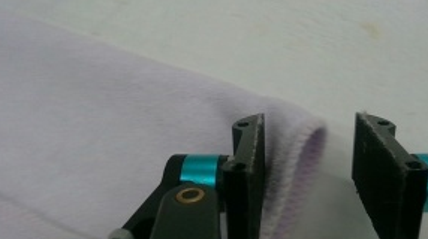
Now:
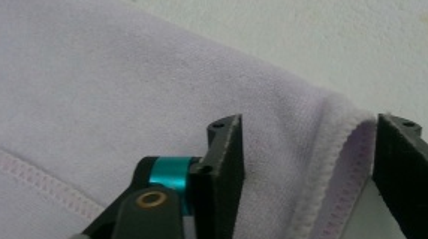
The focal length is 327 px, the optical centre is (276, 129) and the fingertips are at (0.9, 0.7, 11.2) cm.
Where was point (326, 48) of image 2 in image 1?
[275, 61]
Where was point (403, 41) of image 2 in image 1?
[346, 48]
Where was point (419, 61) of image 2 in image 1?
[362, 66]
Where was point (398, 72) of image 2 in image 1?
[342, 77]
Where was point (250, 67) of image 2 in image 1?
[202, 85]
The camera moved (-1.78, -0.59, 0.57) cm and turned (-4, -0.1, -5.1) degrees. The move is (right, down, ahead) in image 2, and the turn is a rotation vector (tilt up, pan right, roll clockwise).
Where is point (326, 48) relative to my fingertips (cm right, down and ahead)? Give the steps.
Match in image 1: (275, 61)
Lens distortion: small
Corrected for the turn = (275, 61) rotated by (4, 0.1, 5.1) degrees = (283, 37)
Shift in x = 283 - 326 = -43 px
Pixels from centre = 283 - 276 = 7 px
Depth = (focal length × move right - pixels from centre × move ahead) / shift = (327 × (-1.78) - 7 × 0.57) / (-43) = (-582.06 - 3.99) / (-43) = -586.05 / (-43) = 13.6 cm
Right of the camera = (x - centre x) × depth / focal length = (326 - 276) × 13.6 / 327 = 2.1 cm
Down from the camera = (y - centre y) × depth / focal length = (48 - 129) × 13.6 / 327 = -3.4 cm
From the fingertips = (right, down, depth) - fingertips = (2.1, -3.4, 13.6) - (0.9, 0.7, 11.2) = (1.2, -4.1, 2.4) cm
If I closed now, would that point be between the fingertips? no
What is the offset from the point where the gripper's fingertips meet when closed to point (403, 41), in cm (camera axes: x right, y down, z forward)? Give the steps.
Match in image 1: (346, 48)
Lens distortion: small
Corrected for the turn = (346, 48) rotated by (4, 0.1, 5.1) degrees = (356, 30)
Shift in x = 356 - 403 = -47 px
Pixels from centre = 356 - 276 = 80 px
Depth = (focal length × move right - pixels from centre × move ahead) / shift = (327 × (-1.78) - 80 × 0.57) / (-47) = (-582.06 - 45.6) / (-47) = -627.66 / (-47) = 13.4 cm
Right of the camera = (x - centre x) × depth / focal length = (403 - 276) × 13.4 / 327 = 5.2 cm
Down from the camera = (y - centre y) × depth / focal length = (41 - 129) × 13.4 / 327 = -3.6 cm
From the fingertips = (right, down, depth) - fingertips = (5.2, -3.6, 13.4) - (0.9, 0.7, 11.2) = (4.3, -4.3, 2.2) cm
If I closed now, would that point be between the fingertips? no
